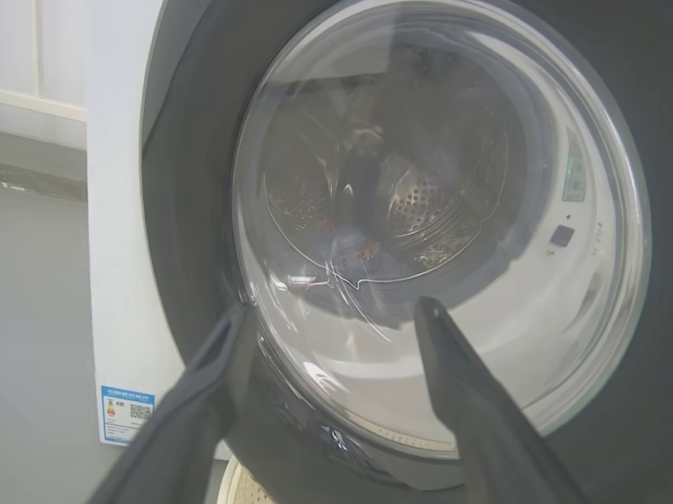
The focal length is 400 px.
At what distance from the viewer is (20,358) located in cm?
67.6

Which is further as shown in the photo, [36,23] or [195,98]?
[36,23]

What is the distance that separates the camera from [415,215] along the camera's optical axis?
0.446 m

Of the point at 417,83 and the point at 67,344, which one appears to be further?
the point at 67,344

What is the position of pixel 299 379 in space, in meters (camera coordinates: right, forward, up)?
(-0.031, 0.340, -0.110)

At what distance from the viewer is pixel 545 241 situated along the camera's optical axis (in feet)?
1.439

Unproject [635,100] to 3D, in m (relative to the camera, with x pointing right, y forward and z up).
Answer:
(0.249, 0.323, 0.127)

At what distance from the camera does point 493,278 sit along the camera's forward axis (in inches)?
18.28

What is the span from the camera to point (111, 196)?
0.395m

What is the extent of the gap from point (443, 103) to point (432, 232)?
0.453 ft

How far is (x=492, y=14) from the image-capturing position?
328 millimetres

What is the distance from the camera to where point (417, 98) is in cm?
39.2

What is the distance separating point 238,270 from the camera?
38.7 centimetres

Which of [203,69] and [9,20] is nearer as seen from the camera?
[203,69]

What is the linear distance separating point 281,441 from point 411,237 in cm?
25.5

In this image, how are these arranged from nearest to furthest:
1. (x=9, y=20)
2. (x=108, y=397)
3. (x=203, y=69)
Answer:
(x=203, y=69)
(x=108, y=397)
(x=9, y=20)

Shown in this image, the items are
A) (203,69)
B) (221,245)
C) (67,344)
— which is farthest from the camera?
(67,344)

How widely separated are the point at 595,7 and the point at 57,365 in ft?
2.844

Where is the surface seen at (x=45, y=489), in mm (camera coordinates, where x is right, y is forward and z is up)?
(-378, 499, -309)

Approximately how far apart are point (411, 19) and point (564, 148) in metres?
0.195

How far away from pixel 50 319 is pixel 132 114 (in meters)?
0.612

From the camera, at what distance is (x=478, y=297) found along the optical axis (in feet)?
1.559

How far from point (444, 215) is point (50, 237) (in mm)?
1037
